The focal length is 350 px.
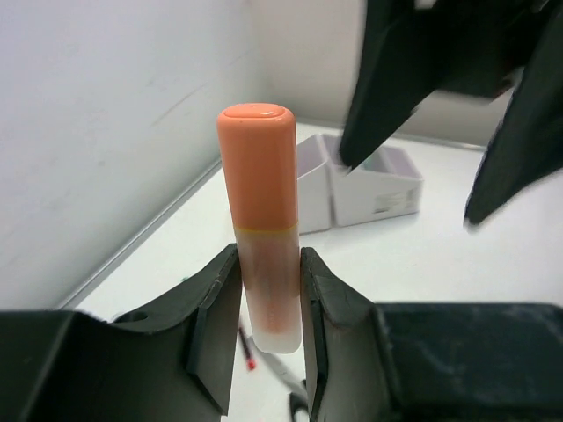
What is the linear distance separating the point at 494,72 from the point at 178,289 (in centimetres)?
17.3

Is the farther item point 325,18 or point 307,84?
point 307,84

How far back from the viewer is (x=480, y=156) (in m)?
0.657

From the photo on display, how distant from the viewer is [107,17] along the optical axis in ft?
1.832

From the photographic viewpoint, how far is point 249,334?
1.549 ft

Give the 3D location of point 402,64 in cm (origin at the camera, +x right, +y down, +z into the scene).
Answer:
(5.7, -7.3, 16.5)

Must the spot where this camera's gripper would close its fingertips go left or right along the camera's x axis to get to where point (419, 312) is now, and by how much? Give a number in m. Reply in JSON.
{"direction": "right", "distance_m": 0.019}

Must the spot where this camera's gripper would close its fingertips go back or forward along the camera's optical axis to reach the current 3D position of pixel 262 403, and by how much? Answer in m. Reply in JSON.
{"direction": "forward", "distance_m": 0.255}

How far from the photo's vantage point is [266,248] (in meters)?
0.120

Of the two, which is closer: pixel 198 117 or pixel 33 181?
pixel 33 181

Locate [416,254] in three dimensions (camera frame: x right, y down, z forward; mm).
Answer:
(201, 60, 520)

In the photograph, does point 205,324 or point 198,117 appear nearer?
point 205,324

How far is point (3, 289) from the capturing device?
0.531m

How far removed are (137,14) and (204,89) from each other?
0.197 metres

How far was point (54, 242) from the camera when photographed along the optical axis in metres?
0.578

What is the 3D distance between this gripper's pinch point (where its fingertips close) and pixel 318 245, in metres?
0.422

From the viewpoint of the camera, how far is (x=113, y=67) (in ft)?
1.925

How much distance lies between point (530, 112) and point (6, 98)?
61.0cm

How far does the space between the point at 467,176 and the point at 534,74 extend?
1.889ft

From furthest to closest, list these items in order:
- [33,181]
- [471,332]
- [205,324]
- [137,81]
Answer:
[137,81] > [33,181] > [205,324] > [471,332]

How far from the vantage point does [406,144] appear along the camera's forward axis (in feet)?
2.380

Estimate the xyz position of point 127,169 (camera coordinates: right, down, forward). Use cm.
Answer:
(-30.2, -8.8, 65.8)

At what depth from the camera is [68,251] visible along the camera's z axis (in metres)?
0.602

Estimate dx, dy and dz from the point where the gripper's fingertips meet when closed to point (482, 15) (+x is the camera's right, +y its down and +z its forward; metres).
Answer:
(0.095, -0.106, 0.002)

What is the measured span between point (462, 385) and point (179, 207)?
714 millimetres

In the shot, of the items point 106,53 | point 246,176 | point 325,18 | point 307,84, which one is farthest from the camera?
point 307,84

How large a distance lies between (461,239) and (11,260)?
2.297 ft
